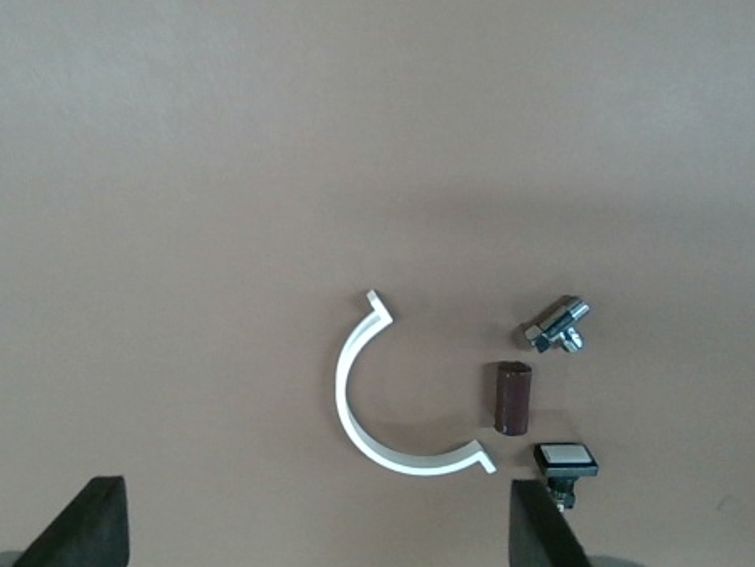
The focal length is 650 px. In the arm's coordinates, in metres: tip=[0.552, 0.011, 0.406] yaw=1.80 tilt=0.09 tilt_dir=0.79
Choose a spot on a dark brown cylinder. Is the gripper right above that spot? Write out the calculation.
Dark brown cylinder: pixel (512, 373)
Spot straight below the gripper: (324, 265)
Gap right in the picture ≈ 0.163 m
Gap up in the picture ≈ -0.098 m
Picture right, in the arm's axes = (cos(yaw), sin(yaw)) = (cos(1.80), sin(1.80)) = (-0.227, 0.974)
Picture up, in the arm's axes = (-sin(yaw), cos(yaw)) = (-0.974, -0.227)
Move = gap right * picture right + gap up * picture up = 0.163 * (-0.227, 0.974) + (-0.098) * (-0.974, -0.227) = (0.058, 0.181) m
New position = tip + move = (0.552, 0.011) + (0.058, 0.181) = (0.610, 0.192) m
Distance to move = sqrt(0.058^2 + 0.181^2) = 0.190 m
Lined up (within 0.02 m)? 0.190 >= 0.02, so no
